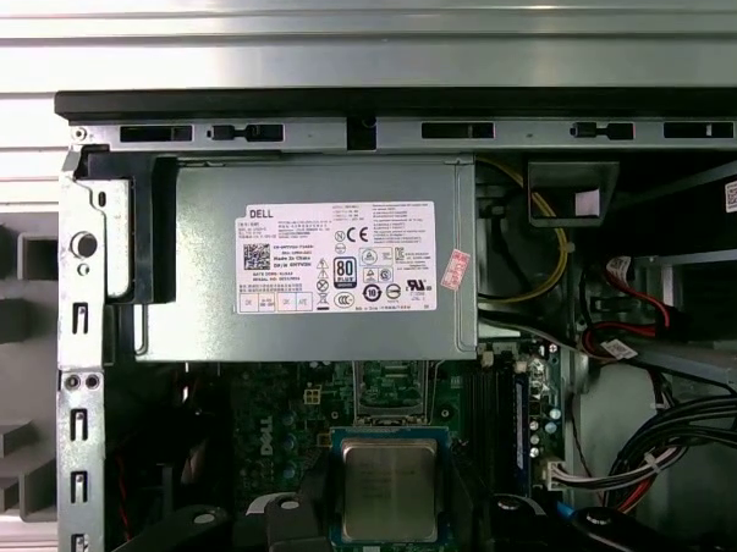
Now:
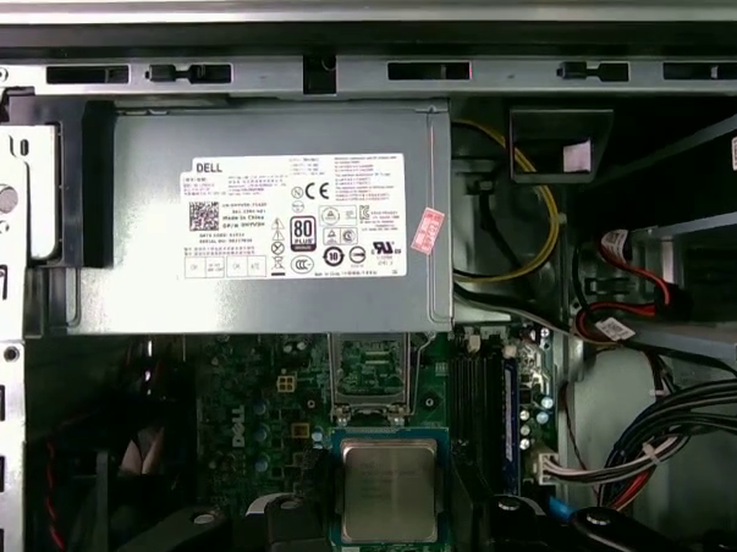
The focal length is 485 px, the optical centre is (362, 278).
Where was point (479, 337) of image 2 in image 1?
[492, 353]
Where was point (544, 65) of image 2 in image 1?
[559, 125]
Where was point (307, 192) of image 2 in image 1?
[348, 235]
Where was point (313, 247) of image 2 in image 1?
[354, 284]
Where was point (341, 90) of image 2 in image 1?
[380, 147]
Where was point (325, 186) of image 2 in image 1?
[365, 230]
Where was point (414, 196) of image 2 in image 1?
[443, 239]
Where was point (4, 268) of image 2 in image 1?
[85, 305]
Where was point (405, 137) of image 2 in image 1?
[435, 186]
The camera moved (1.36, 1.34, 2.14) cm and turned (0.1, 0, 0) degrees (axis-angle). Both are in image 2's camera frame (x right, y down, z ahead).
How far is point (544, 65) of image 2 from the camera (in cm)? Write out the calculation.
Match in image 1: (559, 125)
Lens distortion: small
With the camera's turn undone = (559, 125) rotated by (-0.1, 0, 0) degrees = (559, 126)
Disparity in y = 126 - 65 = 61 px
Pixels from centre = 126 - 278 = -152 px
Depth = (focal length × move down - pixels from centre × move ahead) / disparity = (485 × 1.34 - (-152) × 2.14) / 61 = (649.9 - (-325.28)) / 61 = 975.18 / 61 = 16.0 cm
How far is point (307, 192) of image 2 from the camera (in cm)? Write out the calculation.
Match in image 1: (348, 235)
Lens distortion: small
With the camera's turn undone = (348, 235) rotated by (-0.1, 0, 0) degrees = (348, 236)
Disparity in y = 236 - 192 = 44 px
Pixels from centre = 236 - 278 = -42 px
Depth = (focal length × move down - pixels from centre × move ahead) / disparity = (485 × 1.34 - (-42) × 2.14) / 44 = (649.9 - (-89.88)) / 44 = 739.78 / 44 = 16.8 cm
